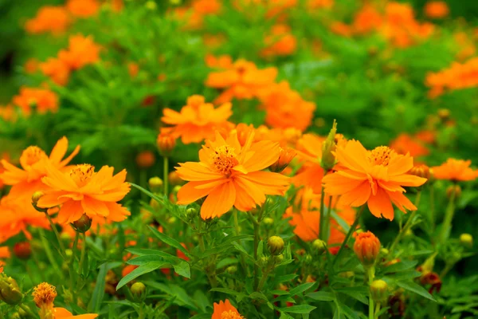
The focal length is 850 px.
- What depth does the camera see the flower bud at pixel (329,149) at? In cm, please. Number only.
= 44.2
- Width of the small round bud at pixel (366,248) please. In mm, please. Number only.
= 13
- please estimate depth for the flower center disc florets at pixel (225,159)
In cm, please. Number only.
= 41.7
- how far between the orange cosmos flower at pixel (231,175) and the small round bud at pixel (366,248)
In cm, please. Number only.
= 7.6
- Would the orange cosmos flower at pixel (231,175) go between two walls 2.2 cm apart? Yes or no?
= No.
